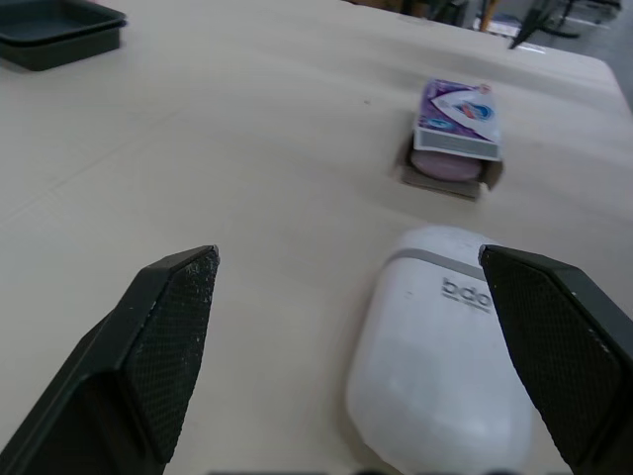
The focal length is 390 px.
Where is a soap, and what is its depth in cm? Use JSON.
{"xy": [446, 165], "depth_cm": 26.1}
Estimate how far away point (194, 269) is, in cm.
8.5
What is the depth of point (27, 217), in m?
0.203
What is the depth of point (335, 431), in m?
0.142
